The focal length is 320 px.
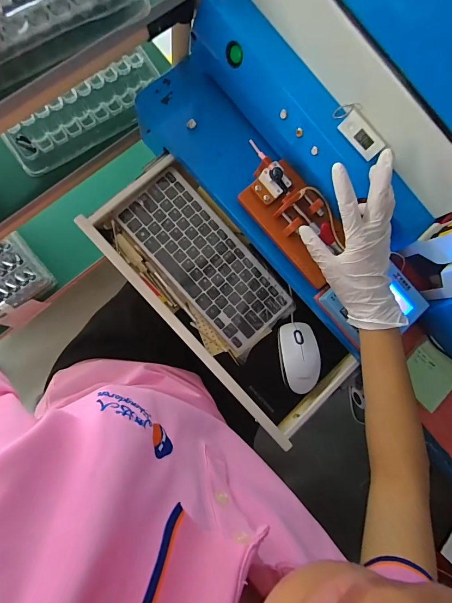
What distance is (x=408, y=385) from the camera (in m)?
0.385

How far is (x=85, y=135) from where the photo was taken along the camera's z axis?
1.627 feet

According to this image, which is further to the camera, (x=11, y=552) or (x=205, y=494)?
(x=205, y=494)

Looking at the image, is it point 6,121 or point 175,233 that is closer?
point 6,121

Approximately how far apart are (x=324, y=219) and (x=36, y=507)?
0.417 metres

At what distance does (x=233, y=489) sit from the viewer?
0.933 ft

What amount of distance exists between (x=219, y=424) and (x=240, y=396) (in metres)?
0.112

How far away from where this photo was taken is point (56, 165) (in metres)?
0.501

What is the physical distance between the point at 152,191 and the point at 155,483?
0.405m

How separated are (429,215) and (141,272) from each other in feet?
1.293

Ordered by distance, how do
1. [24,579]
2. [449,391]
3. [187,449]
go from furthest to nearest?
[449,391] → [187,449] → [24,579]

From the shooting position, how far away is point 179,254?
0.492 m

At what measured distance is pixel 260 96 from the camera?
1.349 feet

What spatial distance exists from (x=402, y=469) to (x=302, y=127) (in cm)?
41.4

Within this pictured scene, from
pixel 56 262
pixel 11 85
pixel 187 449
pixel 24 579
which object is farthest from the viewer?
pixel 56 262

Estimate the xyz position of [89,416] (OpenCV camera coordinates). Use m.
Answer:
(-0.087, 0.074, 0.207)

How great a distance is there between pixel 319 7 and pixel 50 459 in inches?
18.56

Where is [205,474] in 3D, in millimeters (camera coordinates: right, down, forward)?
(-17, 144, 271)

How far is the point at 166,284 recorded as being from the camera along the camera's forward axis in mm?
492

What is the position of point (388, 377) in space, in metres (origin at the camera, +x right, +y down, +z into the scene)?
(0.190, 0.089, 0.380)

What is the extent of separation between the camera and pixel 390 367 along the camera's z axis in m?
0.380

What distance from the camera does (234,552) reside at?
0.165 meters

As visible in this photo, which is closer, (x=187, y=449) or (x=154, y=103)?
(x=187, y=449)
